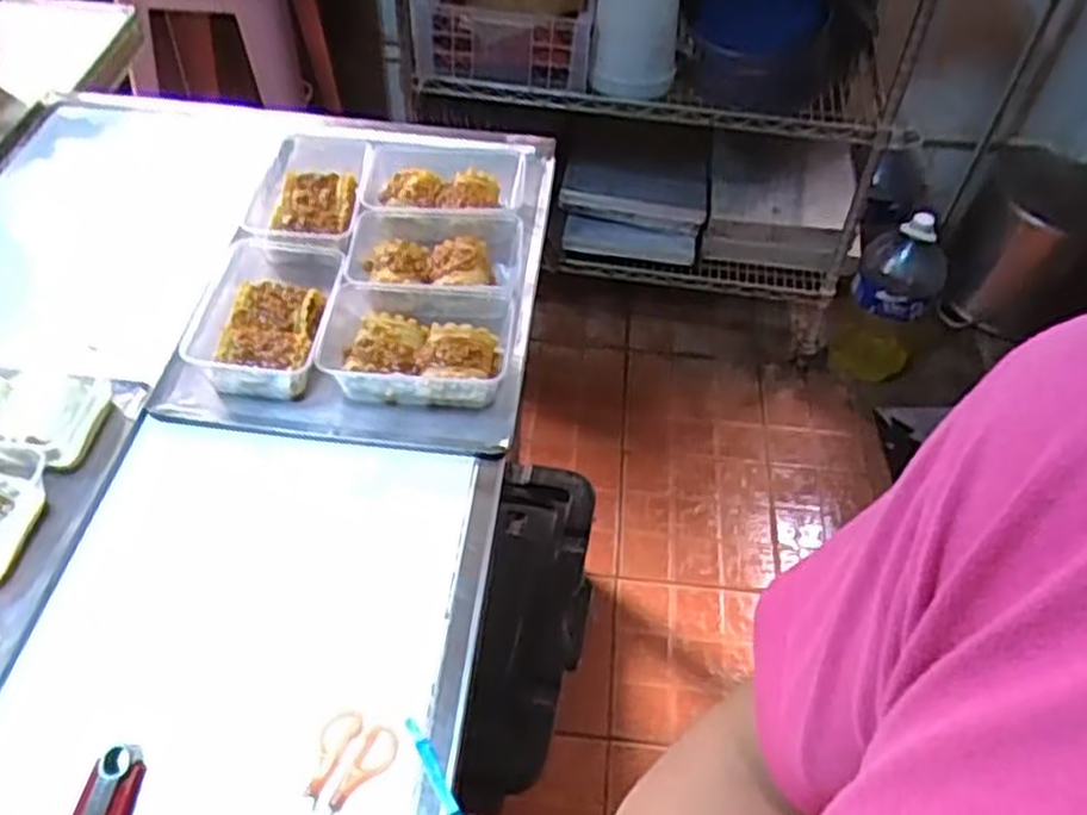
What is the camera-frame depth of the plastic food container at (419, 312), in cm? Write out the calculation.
Opposite edges: (321, 340), (507, 356)
Actual span parallel to the image plane ≈ 17.9 cm
Apparent span = √((507 - 321)² + (356 - 340)²) = 187 px
Focal length ≈ 890 px
Depth = focal length × actual span / apparent span = 890 × 17.9 / 187 = 85.2 cm
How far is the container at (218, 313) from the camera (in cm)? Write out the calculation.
Opposite edges: (279, 243), (234, 395)
Actual span parallel to the image plane ≈ 15.5 cm
Apparent span = √((279 - 234)² + (395 - 243)²) = 159 px
Depth = focal length × actual span / apparent span = 890 × 15.5 / 159 = 86.8 cm
